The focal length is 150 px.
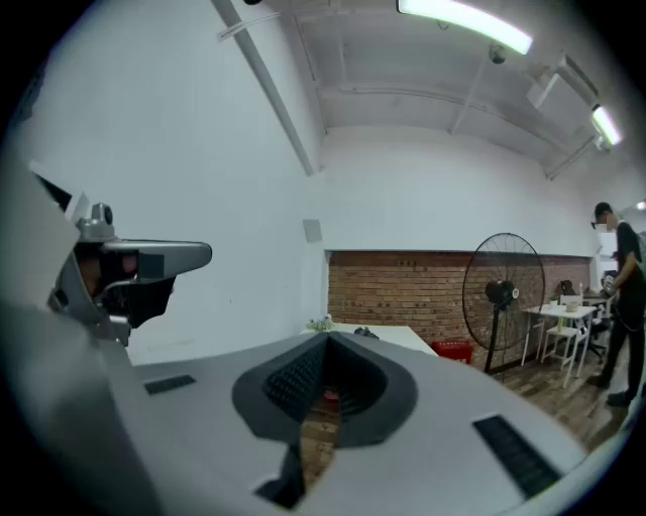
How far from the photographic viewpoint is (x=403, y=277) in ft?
4.589

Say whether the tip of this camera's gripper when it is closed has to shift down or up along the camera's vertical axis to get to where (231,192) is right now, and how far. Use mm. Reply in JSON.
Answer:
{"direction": "up", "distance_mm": 324}

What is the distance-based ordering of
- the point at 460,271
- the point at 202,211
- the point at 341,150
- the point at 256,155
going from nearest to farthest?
the point at 202,211
the point at 256,155
the point at 460,271
the point at 341,150

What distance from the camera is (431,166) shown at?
1378 millimetres

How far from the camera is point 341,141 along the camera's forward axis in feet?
5.383

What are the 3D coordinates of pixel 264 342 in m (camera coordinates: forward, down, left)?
(0.748, 0.468, 0.347)

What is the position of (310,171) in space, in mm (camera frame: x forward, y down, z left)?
(1364, -840, 168)

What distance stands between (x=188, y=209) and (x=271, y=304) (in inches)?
25.40

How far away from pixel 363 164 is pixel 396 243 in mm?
955

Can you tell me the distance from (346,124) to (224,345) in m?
2.539

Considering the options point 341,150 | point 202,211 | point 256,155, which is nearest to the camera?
point 202,211

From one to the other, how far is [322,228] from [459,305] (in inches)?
62.52

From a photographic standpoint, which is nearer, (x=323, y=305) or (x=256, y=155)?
(x=256, y=155)

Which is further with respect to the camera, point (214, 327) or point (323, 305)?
point (323, 305)

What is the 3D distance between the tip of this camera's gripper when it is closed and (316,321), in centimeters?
103.3

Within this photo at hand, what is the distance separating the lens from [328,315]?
109.8 centimetres

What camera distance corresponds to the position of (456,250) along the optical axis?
1202 millimetres

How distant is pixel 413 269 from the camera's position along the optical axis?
1393mm

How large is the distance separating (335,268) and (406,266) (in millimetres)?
709

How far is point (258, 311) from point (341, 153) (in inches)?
72.16

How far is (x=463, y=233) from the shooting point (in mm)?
1205

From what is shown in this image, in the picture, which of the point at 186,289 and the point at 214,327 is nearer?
the point at 186,289

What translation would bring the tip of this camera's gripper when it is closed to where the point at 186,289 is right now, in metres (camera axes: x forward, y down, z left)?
(0.257, 0.045, 0.426)

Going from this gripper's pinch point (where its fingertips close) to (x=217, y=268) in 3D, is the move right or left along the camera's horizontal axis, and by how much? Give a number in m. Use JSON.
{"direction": "left", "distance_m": 0.399}

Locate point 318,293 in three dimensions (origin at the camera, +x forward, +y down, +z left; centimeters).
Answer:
(130.9, 31.4, 8.0)

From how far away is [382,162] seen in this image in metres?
1.490

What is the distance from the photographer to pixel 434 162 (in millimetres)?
1379
